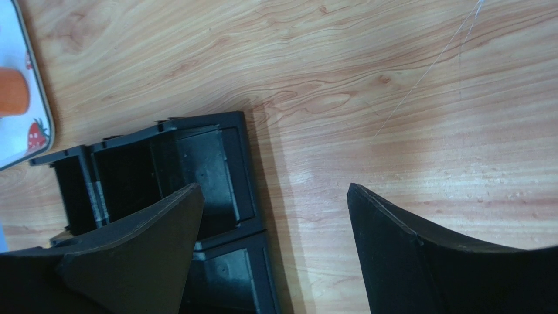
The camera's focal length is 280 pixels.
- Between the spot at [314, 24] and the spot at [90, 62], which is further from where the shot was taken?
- The spot at [90, 62].
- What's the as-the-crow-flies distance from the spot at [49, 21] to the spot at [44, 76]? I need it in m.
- Roughly 0.090 m.
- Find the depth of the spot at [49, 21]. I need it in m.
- Roughly 0.436 m.
